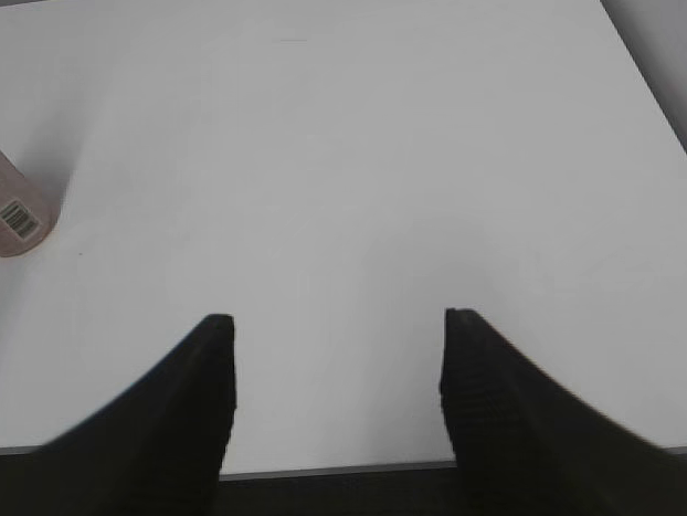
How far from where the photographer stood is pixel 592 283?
36.5 cm

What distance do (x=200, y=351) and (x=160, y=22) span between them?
56.0 centimetres

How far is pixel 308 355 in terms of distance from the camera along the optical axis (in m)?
0.36

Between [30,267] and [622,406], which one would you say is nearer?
[622,406]

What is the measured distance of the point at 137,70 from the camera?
1.721 feet

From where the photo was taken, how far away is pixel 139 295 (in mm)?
392

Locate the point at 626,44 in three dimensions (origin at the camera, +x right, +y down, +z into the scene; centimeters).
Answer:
(26.8, -20.2, 50.9)

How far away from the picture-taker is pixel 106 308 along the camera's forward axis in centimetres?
38.9

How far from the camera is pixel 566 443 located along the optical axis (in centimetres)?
7.2

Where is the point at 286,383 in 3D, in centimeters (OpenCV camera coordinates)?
(-3.6, 8.0, 34.9)

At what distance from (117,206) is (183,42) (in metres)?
0.20

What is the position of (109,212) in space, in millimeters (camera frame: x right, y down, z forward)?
(-186, -36, 434)

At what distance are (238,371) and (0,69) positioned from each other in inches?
16.81

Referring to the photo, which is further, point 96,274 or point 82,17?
point 82,17

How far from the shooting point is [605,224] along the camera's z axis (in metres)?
0.39

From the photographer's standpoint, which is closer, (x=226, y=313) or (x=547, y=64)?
(x=226, y=313)

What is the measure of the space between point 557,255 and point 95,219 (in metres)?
0.35

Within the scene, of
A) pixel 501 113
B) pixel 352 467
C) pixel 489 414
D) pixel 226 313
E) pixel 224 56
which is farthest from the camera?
pixel 224 56

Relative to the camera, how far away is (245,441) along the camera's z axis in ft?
1.09

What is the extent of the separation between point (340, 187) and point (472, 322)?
324mm

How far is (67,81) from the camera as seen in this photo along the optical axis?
525 mm

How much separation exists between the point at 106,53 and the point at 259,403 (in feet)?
1.32

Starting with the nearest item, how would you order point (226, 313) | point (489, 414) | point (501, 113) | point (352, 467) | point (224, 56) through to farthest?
point (489, 414), point (352, 467), point (226, 313), point (501, 113), point (224, 56)
